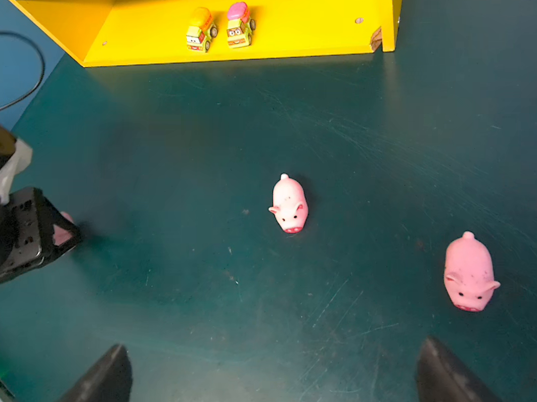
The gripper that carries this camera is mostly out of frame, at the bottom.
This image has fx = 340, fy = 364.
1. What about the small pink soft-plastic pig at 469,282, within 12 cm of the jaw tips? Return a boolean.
False
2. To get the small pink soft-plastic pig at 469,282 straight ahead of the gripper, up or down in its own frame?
Down
